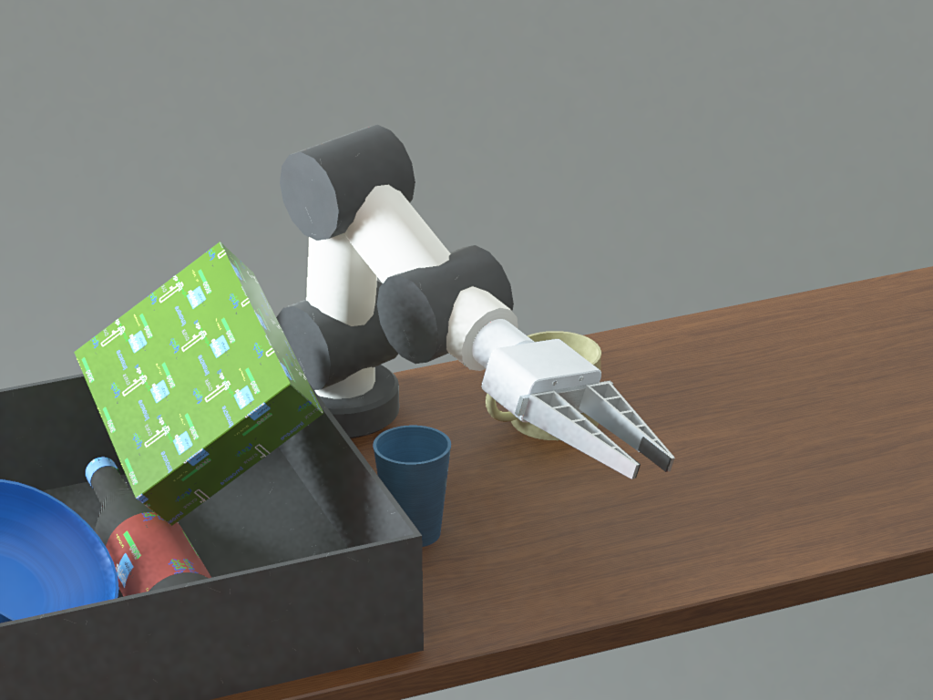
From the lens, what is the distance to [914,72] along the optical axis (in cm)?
613.4

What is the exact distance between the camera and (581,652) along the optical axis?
2.588m

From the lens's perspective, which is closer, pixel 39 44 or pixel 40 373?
pixel 40 373

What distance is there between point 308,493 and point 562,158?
3.032 m

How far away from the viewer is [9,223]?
5495mm

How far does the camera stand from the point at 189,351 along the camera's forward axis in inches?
102.93

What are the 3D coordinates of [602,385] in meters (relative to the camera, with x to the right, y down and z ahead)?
(0.127, 0.033, 2.676)

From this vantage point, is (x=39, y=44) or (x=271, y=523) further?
(x=39, y=44)

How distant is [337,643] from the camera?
2510 mm

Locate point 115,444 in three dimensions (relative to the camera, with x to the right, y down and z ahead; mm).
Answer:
(-319, 86, 2603)

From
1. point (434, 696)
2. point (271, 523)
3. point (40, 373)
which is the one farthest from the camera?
point (40, 373)

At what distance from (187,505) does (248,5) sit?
402.5 cm

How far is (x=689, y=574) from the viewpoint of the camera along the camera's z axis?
2.658 m

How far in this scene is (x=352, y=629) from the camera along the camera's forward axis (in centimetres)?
251.0

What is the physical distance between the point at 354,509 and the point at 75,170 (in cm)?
317.1

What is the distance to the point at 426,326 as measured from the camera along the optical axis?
107.16 inches

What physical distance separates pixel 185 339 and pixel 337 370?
10.13 inches

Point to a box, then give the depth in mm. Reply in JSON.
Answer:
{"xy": [197, 385], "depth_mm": 2588}
